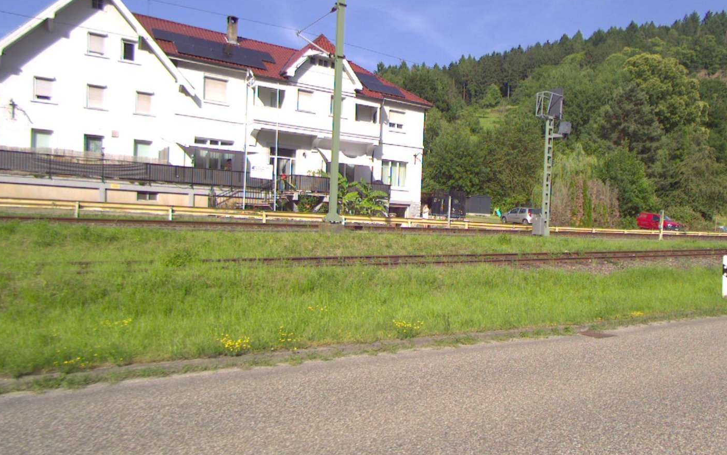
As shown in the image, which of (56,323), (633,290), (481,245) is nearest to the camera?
(56,323)

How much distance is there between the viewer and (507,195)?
59687mm

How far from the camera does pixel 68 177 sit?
85.1 feet

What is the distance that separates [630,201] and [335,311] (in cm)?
4306

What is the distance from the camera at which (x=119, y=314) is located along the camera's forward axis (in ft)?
23.6

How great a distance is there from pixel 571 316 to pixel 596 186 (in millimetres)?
37588

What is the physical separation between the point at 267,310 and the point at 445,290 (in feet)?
12.7

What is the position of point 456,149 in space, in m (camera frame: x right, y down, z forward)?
(10.34, -8.33, 56.38)

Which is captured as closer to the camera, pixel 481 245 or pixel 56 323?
pixel 56 323

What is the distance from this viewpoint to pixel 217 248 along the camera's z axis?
529 inches

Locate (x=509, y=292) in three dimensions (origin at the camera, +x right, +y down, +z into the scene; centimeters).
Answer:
(309, 131, 1057)

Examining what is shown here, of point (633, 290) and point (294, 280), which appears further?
point (633, 290)

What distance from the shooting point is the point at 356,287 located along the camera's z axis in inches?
375

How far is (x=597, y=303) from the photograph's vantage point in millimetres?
9246

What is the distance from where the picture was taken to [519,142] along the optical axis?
59.0 metres

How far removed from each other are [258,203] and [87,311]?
22.1m

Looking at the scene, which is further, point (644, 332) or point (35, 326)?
point (644, 332)

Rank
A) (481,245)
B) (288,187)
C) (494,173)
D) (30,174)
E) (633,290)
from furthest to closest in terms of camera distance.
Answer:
1. (494,173)
2. (288,187)
3. (30,174)
4. (481,245)
5. (633,290)

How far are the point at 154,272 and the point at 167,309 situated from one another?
4.93 feet

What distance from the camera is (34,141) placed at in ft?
92.8

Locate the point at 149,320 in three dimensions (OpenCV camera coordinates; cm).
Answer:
(-281, 118, 695)

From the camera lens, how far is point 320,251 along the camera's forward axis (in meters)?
14.0

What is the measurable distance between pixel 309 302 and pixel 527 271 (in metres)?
6.27
